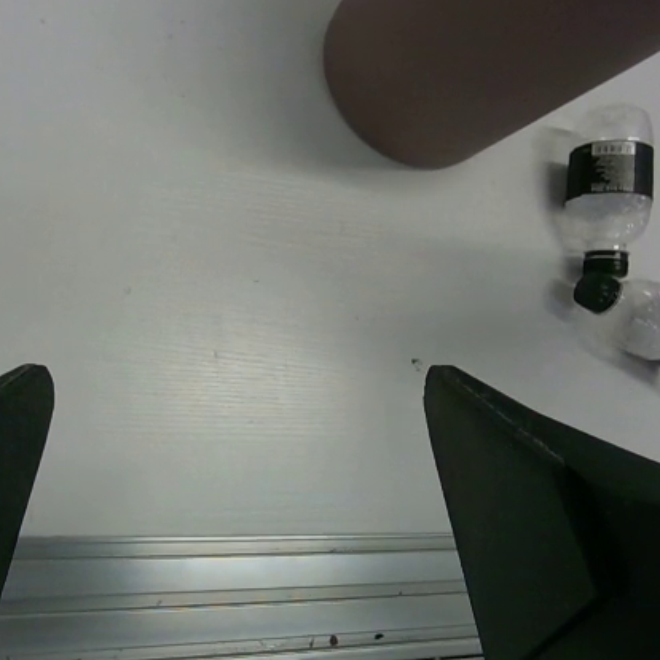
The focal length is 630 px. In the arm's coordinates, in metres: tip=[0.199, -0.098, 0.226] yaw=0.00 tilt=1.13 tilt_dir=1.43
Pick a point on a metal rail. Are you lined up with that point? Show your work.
Metal rail: at (227, 606)
Spot straight below the gripper: (138, 424)
Error right in the image ~ 0.057 m
Error up in the image ~ -0.106 m
Image right, in the arm's axes = (cos(yaw), sin(yaw)) = (cos(0.00), sin(0.00)) = (1.000, 0.000)
Image up, in the arm's axes = (-sin(yaw), cos(yaw)) = (0.000, 1.000)
Move = error right * image right + error up * image up = 0.057 * (1.000, 0.000) + (-0.106) * (0.000, 1.000) = (0.057, -0.106) m
New position = tip + move = (0.199, -0.098) + (0.057, -0.106) = (0.256, -0.204) m
Distance to move = sqrt(0.057**2 + (-0.106)**2) = 0.120 m
Lined up (within 0.02 m)? 0.120 >= 0.02, so no
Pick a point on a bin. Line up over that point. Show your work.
Bin: at (496, 39)
Spot straight below the gripper: (138, 424)
Error right in the image ~ 0.161 m
Error up in the image ~ 0.191 m
Image right, in the arm's axes = (cos(yaw), sin(yaw)) = (cos(0.00), sin(0.00)) = (1.000, 0.000)
Image up, in the arm's axes = (-sin(yaw), cos(yaw)) = (0.000, 1.000)
Move = error right * image right + error up * image up = 0.161 * (1.000, 0.000) + 0.191 * (0.000, 1.000) = (0.161, 0.191) m
New position = tip + move = (0.199, -0.098) + (0.161, 0.191) = (0.360, 0.093) m
Distance to move = sqrt(0.161**2 + 0.191**2) = 0.250 m
Lined up already (within 0.02 m)? 0.250 >= 0.02, so no
